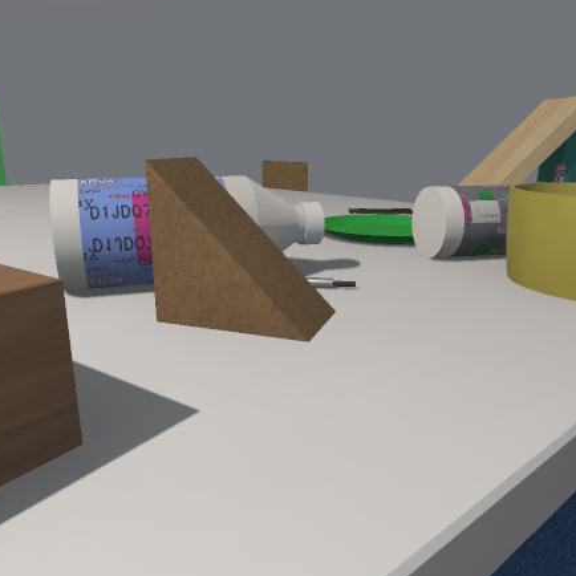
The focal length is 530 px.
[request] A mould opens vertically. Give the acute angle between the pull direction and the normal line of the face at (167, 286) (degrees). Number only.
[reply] 90
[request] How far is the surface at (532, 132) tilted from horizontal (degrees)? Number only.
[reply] 45
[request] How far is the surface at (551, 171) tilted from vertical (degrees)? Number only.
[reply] 0
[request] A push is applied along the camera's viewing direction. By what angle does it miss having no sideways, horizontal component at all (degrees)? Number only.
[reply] 74
